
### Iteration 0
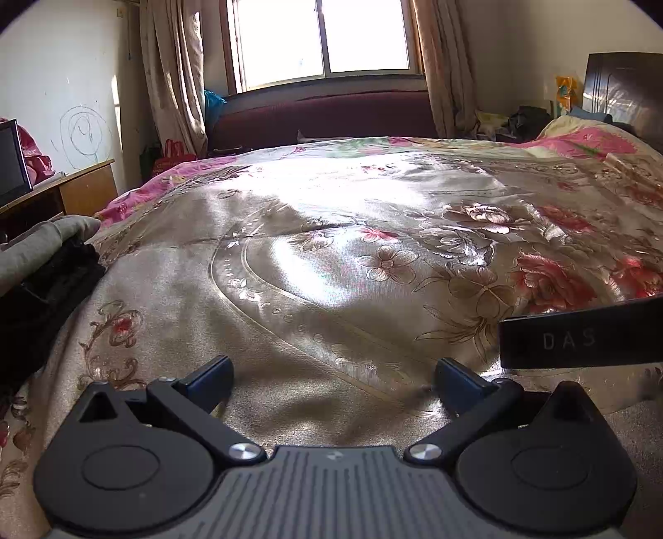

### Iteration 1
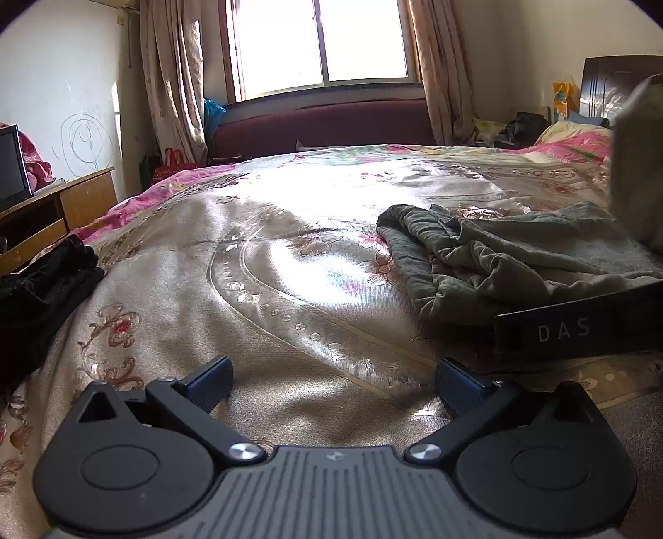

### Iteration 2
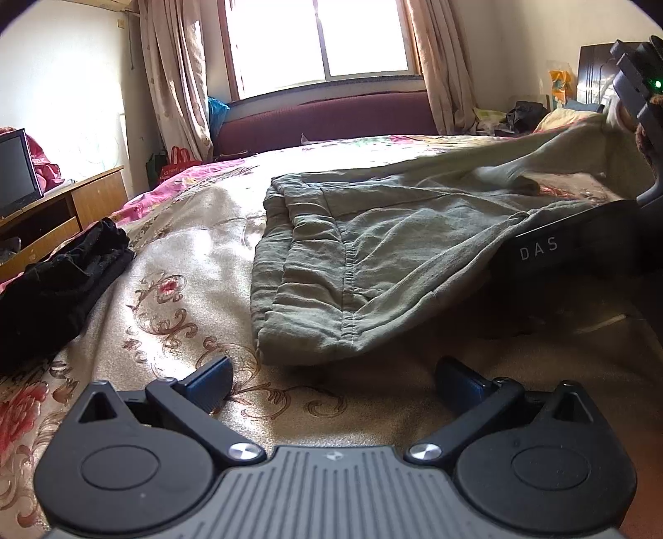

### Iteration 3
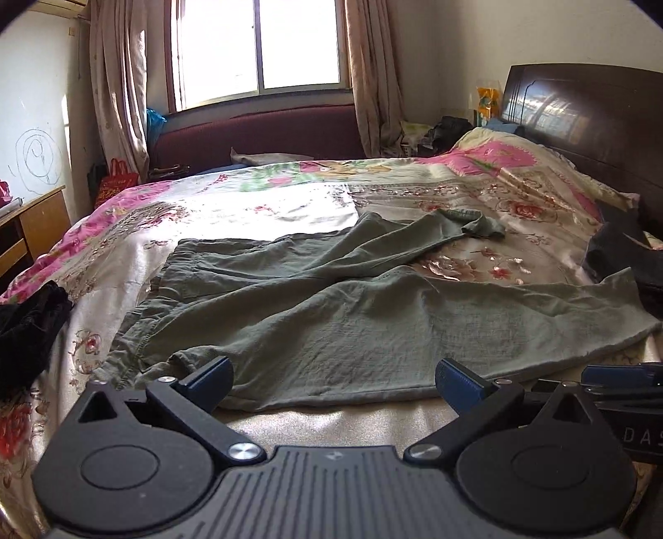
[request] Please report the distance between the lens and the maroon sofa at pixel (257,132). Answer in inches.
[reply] Approximately 79.9 in.
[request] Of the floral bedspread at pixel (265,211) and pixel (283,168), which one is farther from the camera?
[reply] Pixel (283,168).
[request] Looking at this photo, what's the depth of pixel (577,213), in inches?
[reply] Approximately 23.6 in.
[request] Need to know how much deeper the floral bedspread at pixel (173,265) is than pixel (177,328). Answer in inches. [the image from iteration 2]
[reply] Approximately 3.1 in.
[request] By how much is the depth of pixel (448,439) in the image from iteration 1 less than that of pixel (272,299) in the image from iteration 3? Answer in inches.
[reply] 12.2 in.
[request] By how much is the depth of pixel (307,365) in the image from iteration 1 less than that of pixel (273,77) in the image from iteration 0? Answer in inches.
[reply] 72.4 in.
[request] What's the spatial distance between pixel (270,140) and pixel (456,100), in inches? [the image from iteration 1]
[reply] Approximately 53.5 in.
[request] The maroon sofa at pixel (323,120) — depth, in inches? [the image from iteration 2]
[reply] Approximately 78.0 in.
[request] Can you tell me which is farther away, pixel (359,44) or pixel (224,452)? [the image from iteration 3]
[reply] Pixel (359,44).
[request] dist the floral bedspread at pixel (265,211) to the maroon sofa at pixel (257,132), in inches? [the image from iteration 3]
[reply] Approximately 66.4 in.
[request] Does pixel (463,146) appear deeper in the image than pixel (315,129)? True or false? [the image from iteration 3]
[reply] False.
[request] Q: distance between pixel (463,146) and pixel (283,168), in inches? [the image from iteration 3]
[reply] Approximately 34.7 in.
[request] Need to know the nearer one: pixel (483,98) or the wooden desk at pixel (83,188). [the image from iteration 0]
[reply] The wooden desk at pixel (83,188).
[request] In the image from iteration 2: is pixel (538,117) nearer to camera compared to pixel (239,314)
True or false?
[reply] False.
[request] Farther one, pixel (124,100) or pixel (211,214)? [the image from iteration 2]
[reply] Pixel (124,100).
